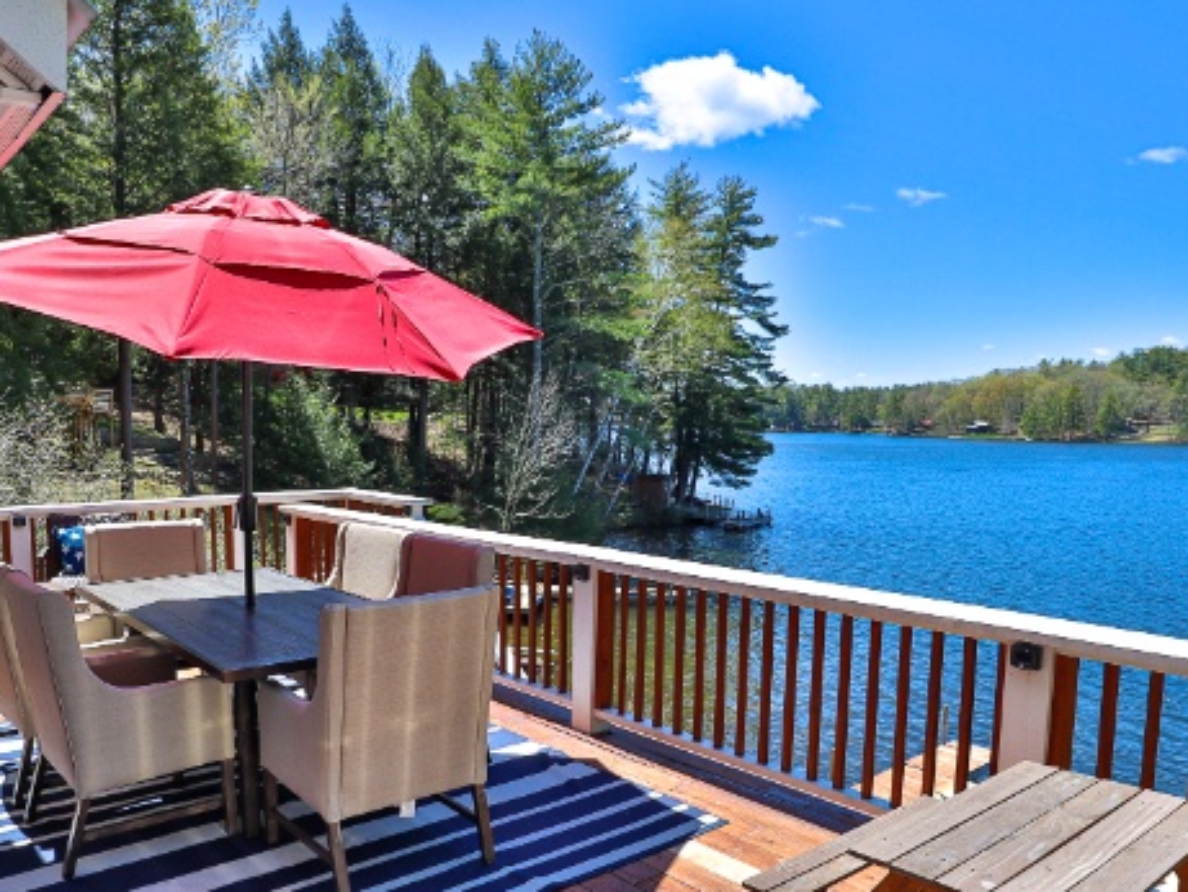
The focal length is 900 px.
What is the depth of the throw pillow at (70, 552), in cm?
547.7
